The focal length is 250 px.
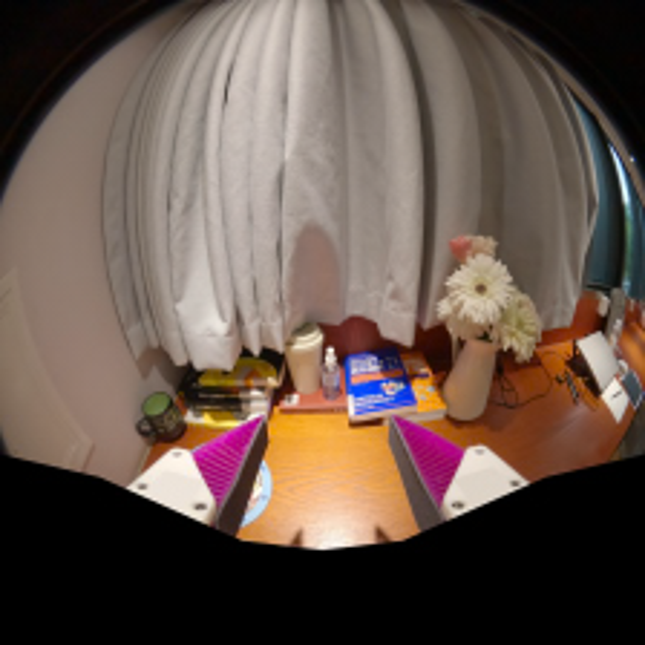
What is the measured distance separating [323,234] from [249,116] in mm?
245

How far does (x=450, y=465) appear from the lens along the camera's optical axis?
8.7cm

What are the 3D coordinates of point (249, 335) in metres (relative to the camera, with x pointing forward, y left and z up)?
(0.435, 0.131, -0.024)

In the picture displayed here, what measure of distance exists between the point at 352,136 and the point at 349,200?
0.146 metres

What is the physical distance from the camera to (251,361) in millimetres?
593

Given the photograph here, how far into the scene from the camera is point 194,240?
14.27 inches

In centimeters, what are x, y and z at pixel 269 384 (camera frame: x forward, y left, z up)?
(53.1, 11.7, -13.7)

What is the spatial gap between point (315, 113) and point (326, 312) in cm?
39.6

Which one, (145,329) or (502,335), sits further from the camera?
(145,329)

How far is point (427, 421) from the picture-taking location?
50.0cm

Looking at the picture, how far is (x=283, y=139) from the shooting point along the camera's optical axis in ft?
1.003

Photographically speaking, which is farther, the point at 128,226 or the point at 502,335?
the point at 128,226

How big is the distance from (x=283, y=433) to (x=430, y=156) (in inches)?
25.70

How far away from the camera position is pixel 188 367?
0.666 metres

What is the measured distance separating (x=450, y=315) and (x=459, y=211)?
0.200 meters

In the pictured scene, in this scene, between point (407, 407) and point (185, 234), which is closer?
point (185, 234)

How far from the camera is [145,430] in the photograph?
1.400ft

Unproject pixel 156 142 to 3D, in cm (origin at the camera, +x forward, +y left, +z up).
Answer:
(25.9, 27.8, 29.9)

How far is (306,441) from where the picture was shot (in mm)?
488

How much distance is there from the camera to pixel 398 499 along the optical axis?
0.349 metres

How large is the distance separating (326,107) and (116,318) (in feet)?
1.869

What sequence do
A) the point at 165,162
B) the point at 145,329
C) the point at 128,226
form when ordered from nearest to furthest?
the point at 165,162 → the point at 128,226 → the point at 145,329

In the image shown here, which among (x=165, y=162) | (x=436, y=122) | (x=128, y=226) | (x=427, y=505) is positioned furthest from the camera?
(x=128, y=226)
